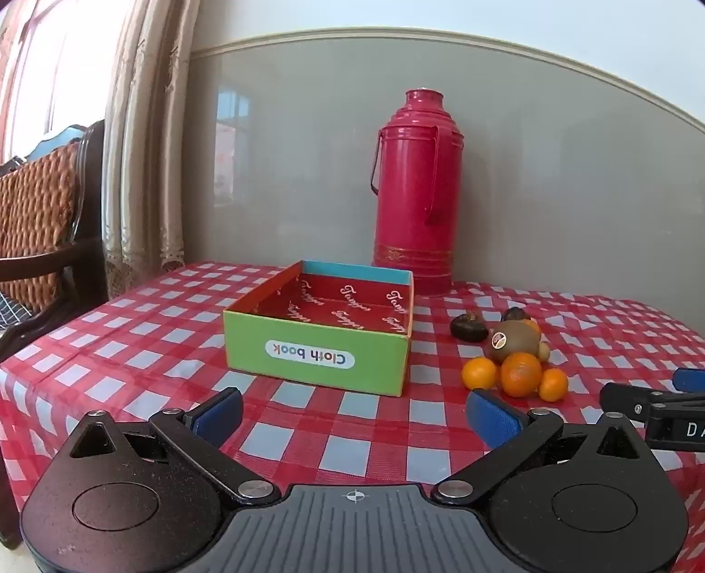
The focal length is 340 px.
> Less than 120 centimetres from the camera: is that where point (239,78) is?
Yes
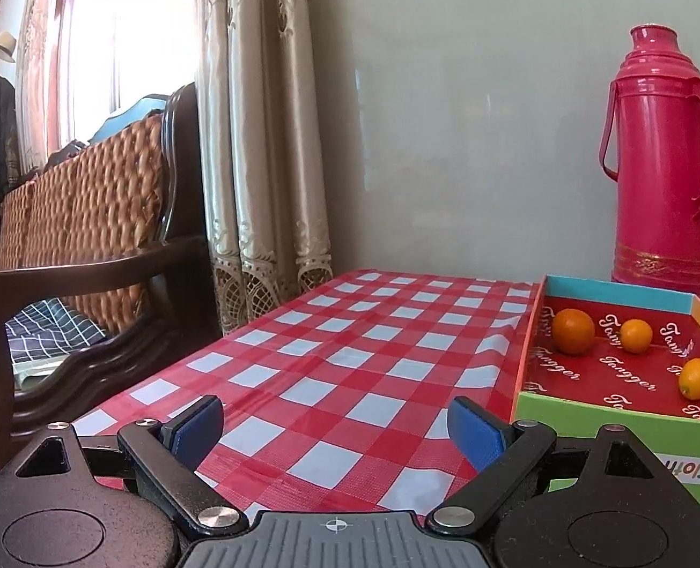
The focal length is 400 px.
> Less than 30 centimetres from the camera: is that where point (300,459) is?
Yes
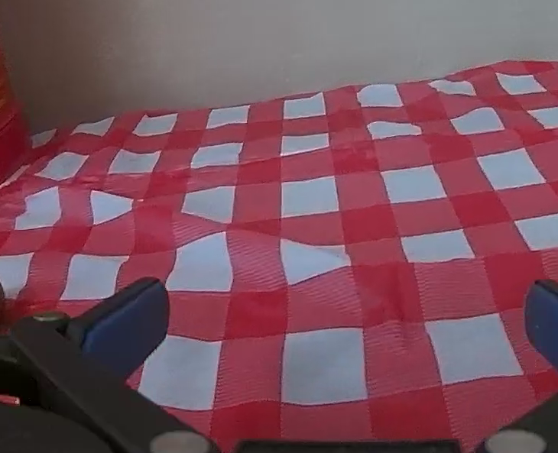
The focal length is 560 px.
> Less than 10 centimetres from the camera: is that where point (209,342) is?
No
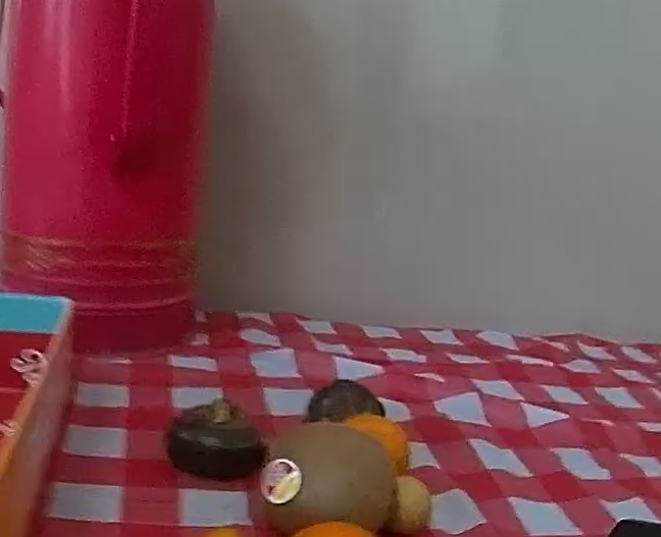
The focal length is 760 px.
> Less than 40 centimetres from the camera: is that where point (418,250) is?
No
